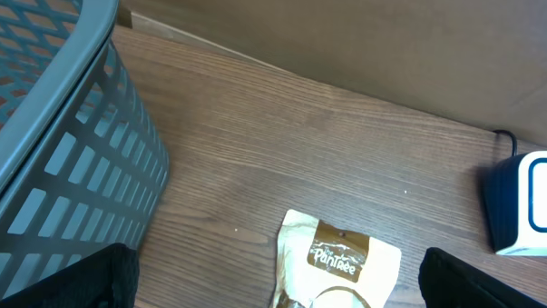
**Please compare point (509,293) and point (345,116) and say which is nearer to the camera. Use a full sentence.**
Checking point (509,293) against point (345,116), the one with less depth is point (509,293).

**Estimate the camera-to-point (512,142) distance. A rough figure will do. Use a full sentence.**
Measured from the camera, point (512,142) is 44 cm away.

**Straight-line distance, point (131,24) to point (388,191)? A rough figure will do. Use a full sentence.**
The real-world distance between point (131,24) and point (388,191) is approximately 51 cm.

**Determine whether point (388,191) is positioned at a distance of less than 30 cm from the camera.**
no

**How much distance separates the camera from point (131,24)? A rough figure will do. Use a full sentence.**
The distance from the camera to point (131,24) is 52 cm.

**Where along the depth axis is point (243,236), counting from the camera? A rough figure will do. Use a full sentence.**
The camera sees point (243,236) at a depth of 39 cm.

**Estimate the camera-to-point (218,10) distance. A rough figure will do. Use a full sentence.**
The camera is separated from point (218,10) by 44 cm.

